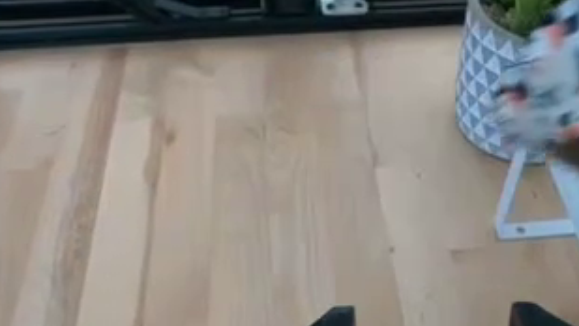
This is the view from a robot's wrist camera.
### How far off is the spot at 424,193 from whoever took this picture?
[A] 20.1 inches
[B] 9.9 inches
A

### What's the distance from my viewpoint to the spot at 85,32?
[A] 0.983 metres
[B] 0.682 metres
B

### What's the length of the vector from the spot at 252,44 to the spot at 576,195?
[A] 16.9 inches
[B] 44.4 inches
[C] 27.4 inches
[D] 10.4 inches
A

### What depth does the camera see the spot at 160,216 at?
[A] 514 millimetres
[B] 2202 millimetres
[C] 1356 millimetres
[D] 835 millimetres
A

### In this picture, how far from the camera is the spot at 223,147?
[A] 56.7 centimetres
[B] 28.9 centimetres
A

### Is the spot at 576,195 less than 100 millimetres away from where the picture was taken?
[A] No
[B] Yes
A

